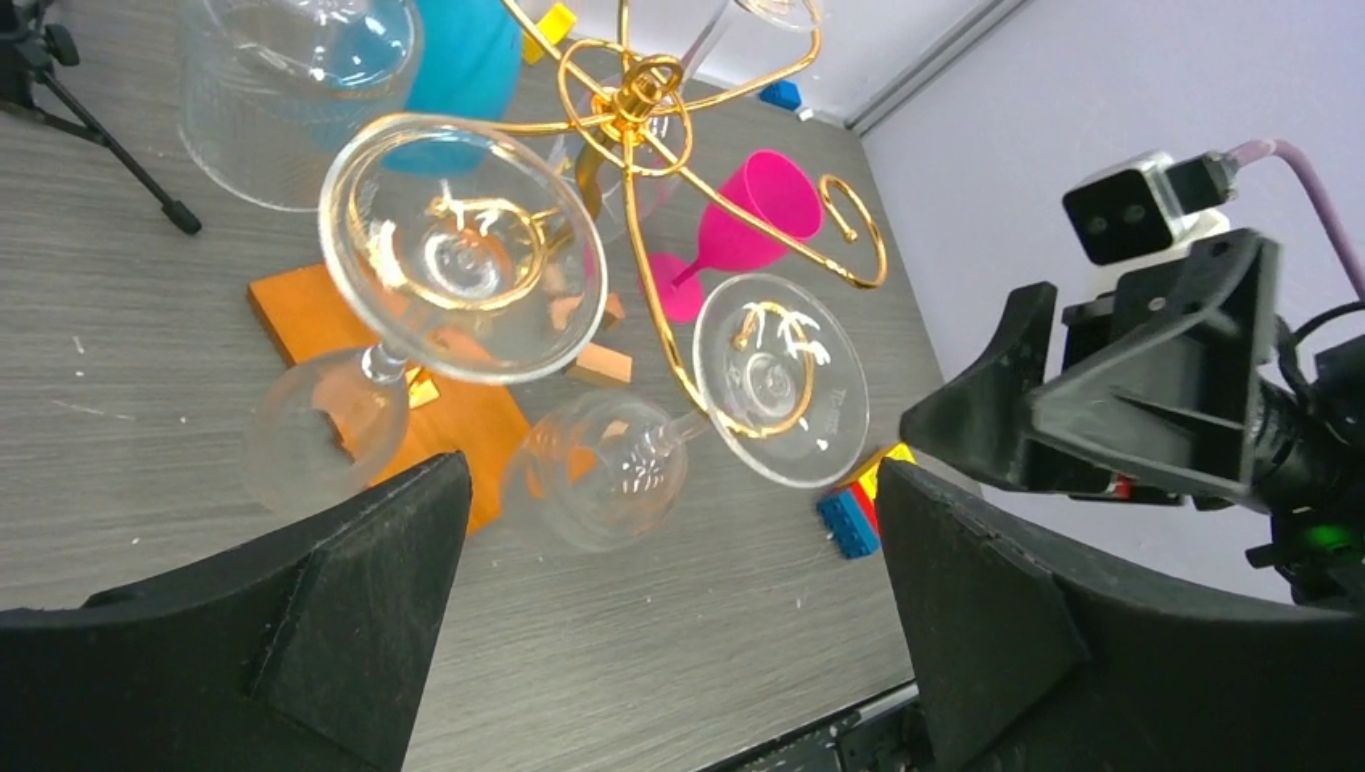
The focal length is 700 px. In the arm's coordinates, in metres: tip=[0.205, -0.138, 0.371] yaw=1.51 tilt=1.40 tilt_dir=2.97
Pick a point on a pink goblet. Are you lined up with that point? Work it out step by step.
Pink goblet: pixel (731, 245)
Going straight down, the gripper lands at: (336, 654)
Gap right in the picture ≈ 0.210 m
Gap up in the picture ≈ 0.320 m
Picture right, in the arm's axes = (cos(yaw), sin(yaw)) = (cos(1.51), sin(1.51)) = (0.061, 0.998)
Picture up, in the arm's axes = (-sin(yaw), cos(yaw)) = (-0.998, 0.061)
Move = gap right × picture right + gap up × picture up = 0.210 × (0.061, 0.998) + 0.320 × (-0.998, 0.061) = (-0.307, 0.229) m
Target = tip + move = (0.205, -0.138) + (-0.307, 0.229) = (-0.102, 0.091) m
Length of the move = √((-0.307)² + 0.229²) = 0.383 m
Lined up (within 0.02 m)? 0.383 ≥ 0.02, so no
